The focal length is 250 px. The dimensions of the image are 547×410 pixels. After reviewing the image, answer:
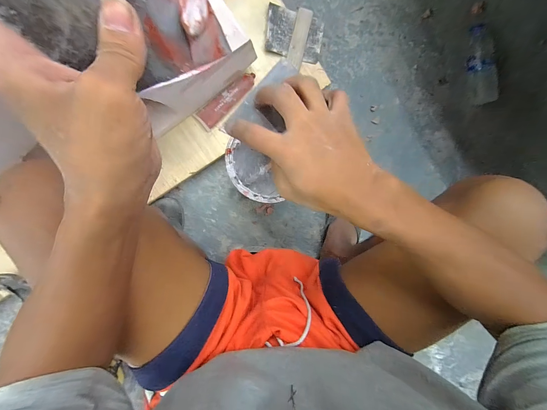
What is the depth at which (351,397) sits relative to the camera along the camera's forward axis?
252mm

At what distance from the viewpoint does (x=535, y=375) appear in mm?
202

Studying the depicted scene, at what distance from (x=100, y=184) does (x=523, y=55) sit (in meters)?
1.122

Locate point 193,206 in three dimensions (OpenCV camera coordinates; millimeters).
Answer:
(-216, 3, 666)

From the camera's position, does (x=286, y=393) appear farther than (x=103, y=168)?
Yes

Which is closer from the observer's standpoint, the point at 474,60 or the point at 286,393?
the point at 286,393

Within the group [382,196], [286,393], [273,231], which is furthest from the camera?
[273,231]

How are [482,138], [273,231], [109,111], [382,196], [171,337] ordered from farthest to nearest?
1. [482,138]
2. [273,231]
3. [171,337]
4. [382,196]
5. [109,111]

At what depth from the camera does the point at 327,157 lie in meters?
0.219

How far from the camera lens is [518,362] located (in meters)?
0.215

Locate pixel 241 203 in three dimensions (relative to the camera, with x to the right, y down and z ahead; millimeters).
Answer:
(-89, -3, 681)

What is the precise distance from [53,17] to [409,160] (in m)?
0.821

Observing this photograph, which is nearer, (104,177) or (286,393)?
(104,177)

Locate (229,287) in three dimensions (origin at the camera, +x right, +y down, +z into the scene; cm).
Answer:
(-7.3, 13.7, 40.9)

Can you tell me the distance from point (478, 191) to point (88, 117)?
1.320 feet

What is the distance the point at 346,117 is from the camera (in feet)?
0.803

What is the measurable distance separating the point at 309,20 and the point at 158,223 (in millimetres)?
622

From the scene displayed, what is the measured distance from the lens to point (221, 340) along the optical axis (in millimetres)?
354

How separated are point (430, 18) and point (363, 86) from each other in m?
0.305

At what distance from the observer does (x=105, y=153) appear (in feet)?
0.459

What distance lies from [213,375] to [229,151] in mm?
351

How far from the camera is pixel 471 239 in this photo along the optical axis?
0.777 feet

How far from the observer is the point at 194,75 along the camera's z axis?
1.553ft
